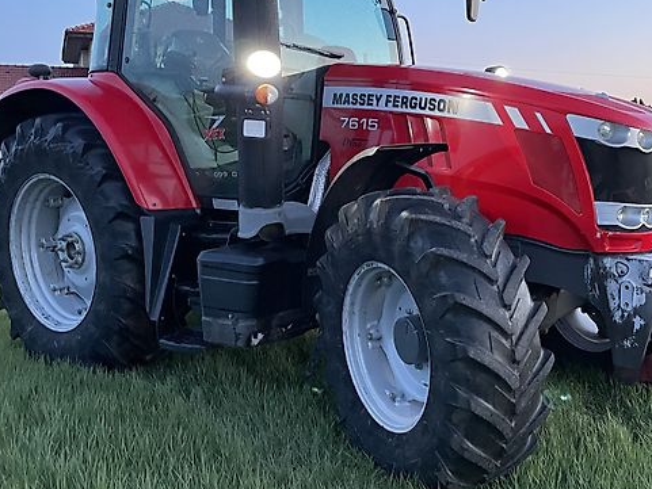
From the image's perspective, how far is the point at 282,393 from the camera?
3807mm

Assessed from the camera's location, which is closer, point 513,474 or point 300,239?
point 513,474

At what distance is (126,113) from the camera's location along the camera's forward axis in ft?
14.1

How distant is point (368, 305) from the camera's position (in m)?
3.23

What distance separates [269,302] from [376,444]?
83 centimetres

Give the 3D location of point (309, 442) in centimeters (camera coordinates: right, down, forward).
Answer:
(-6, 77, 324)

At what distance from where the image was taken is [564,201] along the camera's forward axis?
3026mm

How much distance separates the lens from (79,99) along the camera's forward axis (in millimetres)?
4364

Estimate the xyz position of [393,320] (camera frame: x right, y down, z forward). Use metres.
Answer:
(0.27, 0.30, 3.22)

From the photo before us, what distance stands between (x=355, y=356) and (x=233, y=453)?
0.58 meters

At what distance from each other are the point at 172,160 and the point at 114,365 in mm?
1070

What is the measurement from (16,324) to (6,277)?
0.28 m

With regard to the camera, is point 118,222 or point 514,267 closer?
point 514,267

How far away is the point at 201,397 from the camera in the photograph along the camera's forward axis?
3.77 m

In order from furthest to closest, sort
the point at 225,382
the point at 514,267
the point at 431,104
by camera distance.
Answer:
the point at 225,382
the point at 431,104
the point at 514,267

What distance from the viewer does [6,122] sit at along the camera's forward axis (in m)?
5.13

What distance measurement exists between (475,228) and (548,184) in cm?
45

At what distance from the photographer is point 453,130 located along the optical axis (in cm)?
323

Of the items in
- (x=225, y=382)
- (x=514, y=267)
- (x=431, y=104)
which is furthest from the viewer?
(x=225, y=382)

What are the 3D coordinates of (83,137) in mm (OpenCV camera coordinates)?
(-1235, -550, 4364)

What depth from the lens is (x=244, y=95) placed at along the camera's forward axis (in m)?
3.50

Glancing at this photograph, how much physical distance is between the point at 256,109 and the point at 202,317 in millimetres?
936

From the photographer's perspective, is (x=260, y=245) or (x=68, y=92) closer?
(x=260, y=245)
